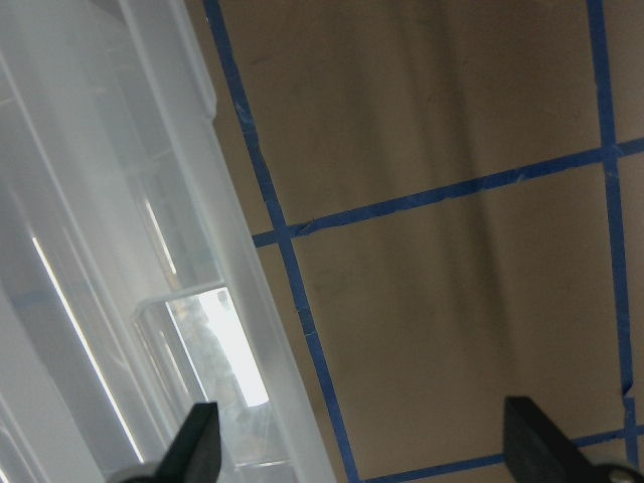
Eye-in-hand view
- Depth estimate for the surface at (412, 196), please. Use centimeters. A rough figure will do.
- 33 centimeters from the camera.
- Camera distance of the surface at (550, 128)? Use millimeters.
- Its depth is about 318 millimeters.
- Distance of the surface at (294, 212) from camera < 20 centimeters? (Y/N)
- N
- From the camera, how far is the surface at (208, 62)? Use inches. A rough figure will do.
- I'd say 12 inches.
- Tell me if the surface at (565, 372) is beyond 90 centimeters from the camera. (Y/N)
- N
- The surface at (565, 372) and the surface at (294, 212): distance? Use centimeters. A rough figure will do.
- Around 25 centimeters, point to point.
